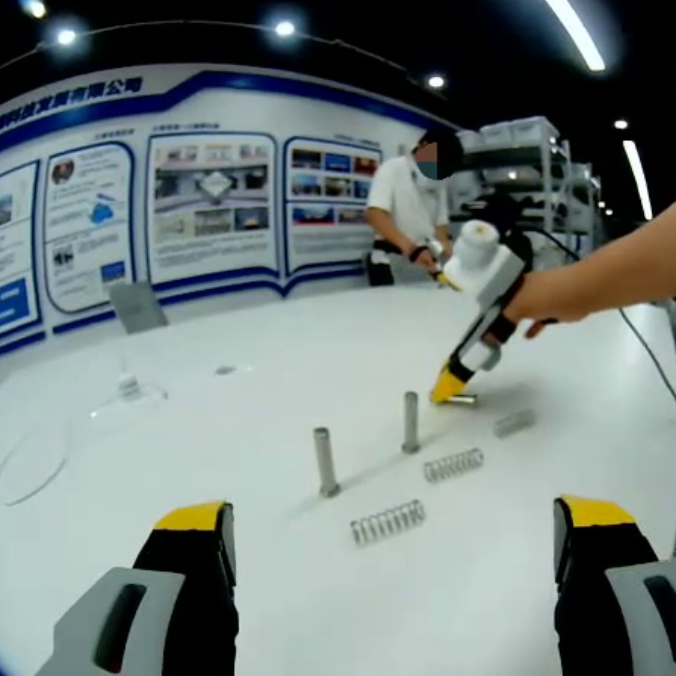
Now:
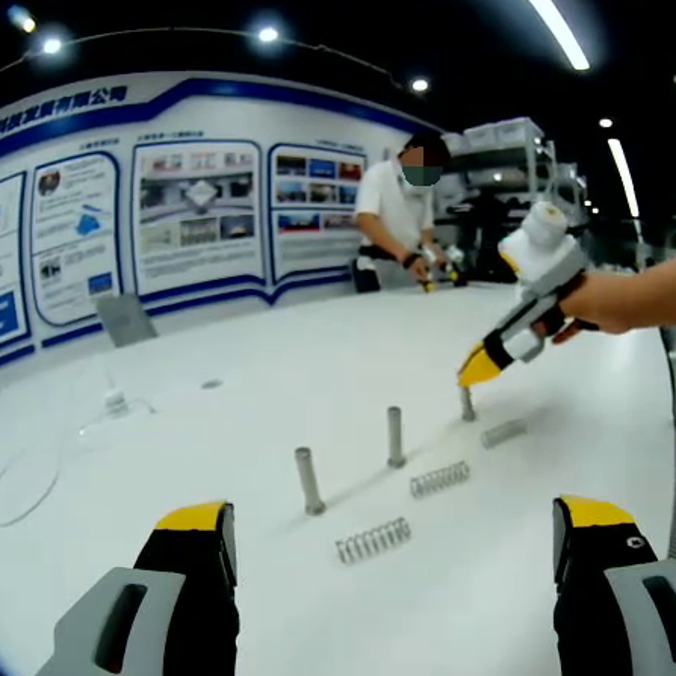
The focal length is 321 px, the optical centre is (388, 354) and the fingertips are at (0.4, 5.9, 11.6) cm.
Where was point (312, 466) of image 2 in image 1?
[329, 446]
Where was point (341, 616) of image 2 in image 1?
[353, 598]
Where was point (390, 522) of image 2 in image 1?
[405, 504]
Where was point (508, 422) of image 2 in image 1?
[520, 412]
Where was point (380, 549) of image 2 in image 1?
[394, 531]
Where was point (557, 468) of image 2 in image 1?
[568, 459]
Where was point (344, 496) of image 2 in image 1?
[358, 479]
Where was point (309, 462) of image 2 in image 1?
[327, 442]
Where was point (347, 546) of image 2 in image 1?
[361, 527]
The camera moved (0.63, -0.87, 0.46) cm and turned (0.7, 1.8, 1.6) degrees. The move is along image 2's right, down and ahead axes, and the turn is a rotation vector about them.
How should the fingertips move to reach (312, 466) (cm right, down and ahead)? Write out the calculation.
In image 1: (329, 446)
Lens distortion: too large to triangulate
Depth by eye ~ 21.1 cm
Right of the camera ~ -5.3 cm
Down from the camera ~ 7.8 cm
Offset = (right, down, depth) - fingertips = (-5.3, 7.8, 21.1) - (0.4, 5.9, 11.6) = (-5.7, 1.9, 9.5) cm
Between the fingers? no
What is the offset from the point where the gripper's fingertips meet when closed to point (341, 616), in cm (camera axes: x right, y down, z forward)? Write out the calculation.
In image 1: (353, 598)
Lens distortion: too large to triangulate
Depth by eye ~ 13.8 cm
Right of the camera ~ -2.7 cm
Down from the camera ~ 15.1 cm
Offset = (right, down, depth) - fingertips = (-2.7, 15.1, 13.8) - (0.4, 5.9, 11.6) = (-3.1, 9.2, 2.2) cm
Between the fingers? no
